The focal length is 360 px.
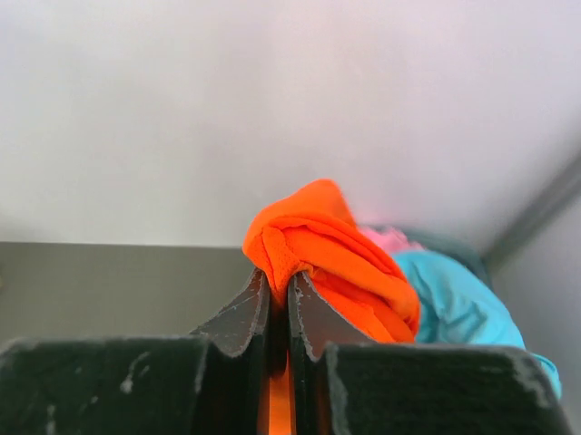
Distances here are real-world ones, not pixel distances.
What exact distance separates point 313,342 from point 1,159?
0.578 metres

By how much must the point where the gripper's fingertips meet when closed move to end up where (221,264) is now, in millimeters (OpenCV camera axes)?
(-121, 60, 502)

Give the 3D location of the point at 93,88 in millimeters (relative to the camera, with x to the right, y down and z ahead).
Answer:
(-212, -143, 379)

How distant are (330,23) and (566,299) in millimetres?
461

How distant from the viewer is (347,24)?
0.318 metres

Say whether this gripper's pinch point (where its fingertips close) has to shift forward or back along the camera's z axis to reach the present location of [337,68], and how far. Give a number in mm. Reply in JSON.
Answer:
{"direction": "forward", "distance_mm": 207}

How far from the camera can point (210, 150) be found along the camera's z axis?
0.460 m

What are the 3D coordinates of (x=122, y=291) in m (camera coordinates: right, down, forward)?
(-0.297, 0.125, 0.623)

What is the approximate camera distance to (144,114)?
0.410 metres

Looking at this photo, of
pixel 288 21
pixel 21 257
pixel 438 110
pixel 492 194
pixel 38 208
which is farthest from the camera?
pixel 21 257

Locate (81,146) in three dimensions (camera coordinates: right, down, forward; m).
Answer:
(-0.270, -0.096, 0.454)

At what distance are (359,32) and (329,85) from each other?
2.46 inches

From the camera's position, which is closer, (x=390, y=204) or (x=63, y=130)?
(x=63, y=130)

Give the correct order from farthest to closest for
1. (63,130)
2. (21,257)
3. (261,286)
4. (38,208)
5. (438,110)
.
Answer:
(21,257), (38,208), (63,130), (438,110), (261,286)

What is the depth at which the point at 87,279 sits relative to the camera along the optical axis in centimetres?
63.6

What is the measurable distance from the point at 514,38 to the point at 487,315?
0.314 meters

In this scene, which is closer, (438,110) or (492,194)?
(438,110)

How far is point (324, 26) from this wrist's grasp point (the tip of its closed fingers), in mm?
262

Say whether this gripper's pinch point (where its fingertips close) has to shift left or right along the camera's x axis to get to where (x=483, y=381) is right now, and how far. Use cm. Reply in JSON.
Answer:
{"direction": "right", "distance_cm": 2.1}

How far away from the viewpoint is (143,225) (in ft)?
2.028

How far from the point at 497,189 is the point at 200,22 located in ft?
1.493

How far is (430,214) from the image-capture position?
0.577m

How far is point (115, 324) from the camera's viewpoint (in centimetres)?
59.1

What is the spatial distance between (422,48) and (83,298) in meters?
0.638

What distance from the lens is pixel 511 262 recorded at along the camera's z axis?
1.916 ft

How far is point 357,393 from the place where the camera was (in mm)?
31

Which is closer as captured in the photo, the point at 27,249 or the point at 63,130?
the point at 63,130
